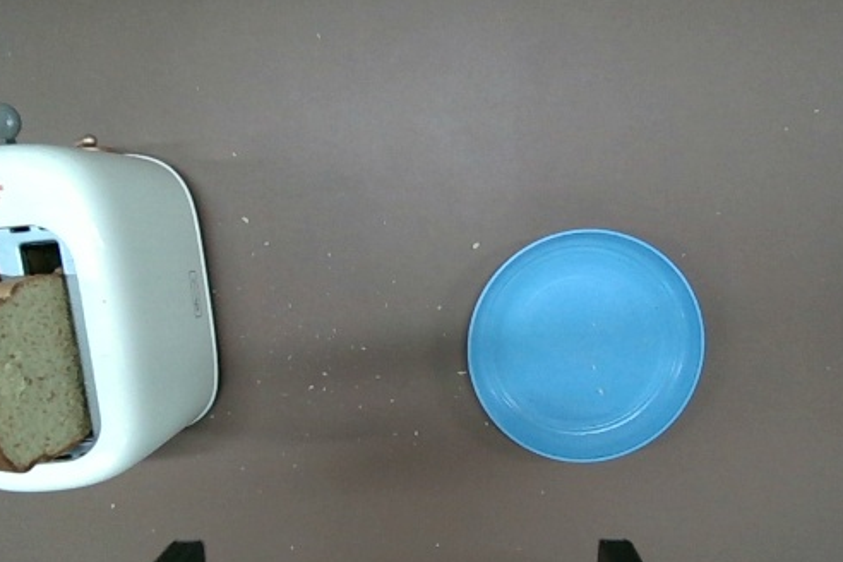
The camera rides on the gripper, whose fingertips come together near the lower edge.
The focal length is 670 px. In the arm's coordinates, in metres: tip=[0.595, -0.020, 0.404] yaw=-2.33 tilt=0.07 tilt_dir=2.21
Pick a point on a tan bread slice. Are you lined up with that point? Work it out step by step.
Tan bread slice: at (16, 389)
Where the gripper would land: (440, 299)
Offset right in the image ≈ -0.235 m
Offset up in the image ≈ -0.016 m
Image right, in the arm's axes = (cos(yaw), sin(yaw)) = (cos(-2.33), sin(-2.33)) = (-0.688, -0.725)
Image up, in the arm's axes = (-sin(yaw), cos(yaw)) = (0.725, -0.688)
Move = offset right × image right + offset up × image up = -0.235 × (-0.688, -0.725) + (-0.016) × (0.725, -0.688) = (0.150, 0.181) m
Goal = tip + move = (0.595, -0.020) + (0.150, 0.181) = (0.745, 0.161) m
Length of the move = √(0.150² + 0.181²) = 0.235 m
Lined up (within 0.02 m)? 0.235 ≥ 0.02, so no
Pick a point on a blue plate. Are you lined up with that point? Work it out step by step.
Blue plate: at (586, 322)
Where the gripper would land: (440, 299)
Offset right in the image ≈ 0.125 m
Offset up in the image ≈ -0.022 m
Image right, in the arm's axes = (cos(yaw), sin(yaw)) = (cos(-2.33), sin(-2.33)) = (-0.688, -0.725)
Image up, in the arm's axes = (-sin(yaw), cos(yaw)) = (0.725, -0.688)
Move = offset right × image right + offset up × image up = 0.125 × (-0.688, -0.725) + (-0.022) × (0.725, -0.688) = (-0.102, -0.075) m
Goal = tip + move = (0.595, -0.020) + (-0.102, -0.075) = (0.493, -0.095) m
Length of the move = √((-0.102)² + (-0.075)²) = 0.127 m
Lined up (within 0.02 m)? 0.127 ≥ 0.02, so no
